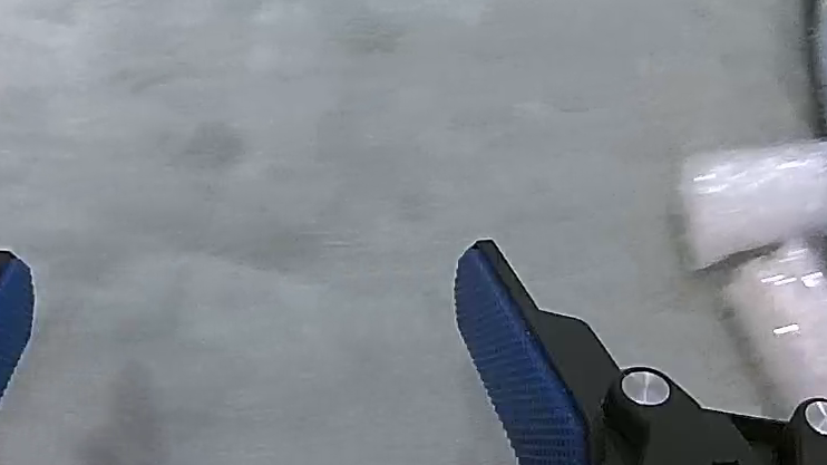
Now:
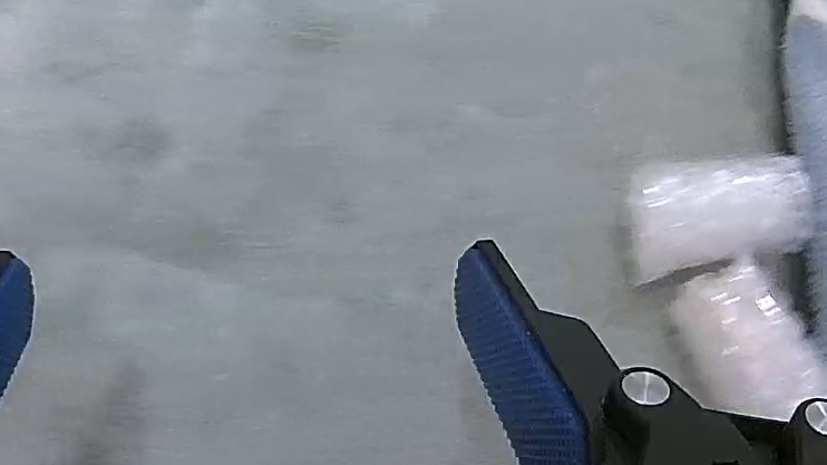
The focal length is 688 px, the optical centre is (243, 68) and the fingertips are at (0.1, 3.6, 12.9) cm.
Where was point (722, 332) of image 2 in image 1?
[776, 312]
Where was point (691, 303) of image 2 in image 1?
[746, 286]
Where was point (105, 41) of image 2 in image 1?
[167, 48]
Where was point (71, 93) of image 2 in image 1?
[139, 100]
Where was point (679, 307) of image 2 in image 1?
[733, 290]
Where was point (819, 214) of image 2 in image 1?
out of view
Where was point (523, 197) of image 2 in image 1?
[583, 190]
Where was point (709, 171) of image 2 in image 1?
[758, 157]
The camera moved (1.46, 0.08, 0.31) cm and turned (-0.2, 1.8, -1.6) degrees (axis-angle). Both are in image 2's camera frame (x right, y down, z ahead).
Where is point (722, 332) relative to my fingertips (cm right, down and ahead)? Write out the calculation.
Match in image 1: (776, 312)
Lens distortion: too large to triangulate
Depth ≈ 15.3 cm
Right of the camera ≈ 14.0 cm
Down from the camera ≈ 7.7 cm
From the fingertips = (right, down, depth) - fingertips = (14.0, 7.7, 15.3) - (0.1, 3.6, 12.9) = (13.9, 4.1, 2.4) cm
If I closed now, would that point be between the fingertips? no
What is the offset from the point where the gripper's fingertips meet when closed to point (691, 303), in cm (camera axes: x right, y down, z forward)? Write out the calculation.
Match in image 1: (746, 286)
Lens distortion: too large to triangulate
Depth ≈ 16.6 cm
Right of the camera ≈ 13.5 cm
Down from the camera ≈ 7.1 cm
From the fingertips = (right, down, depth) - fingertips = (13.5, 7.1, 16.6) - (0.1, 3.6, 12.9) = (13.4, 3.5, 3.7) cm
If I closed now, would that point be between the fingertips? no
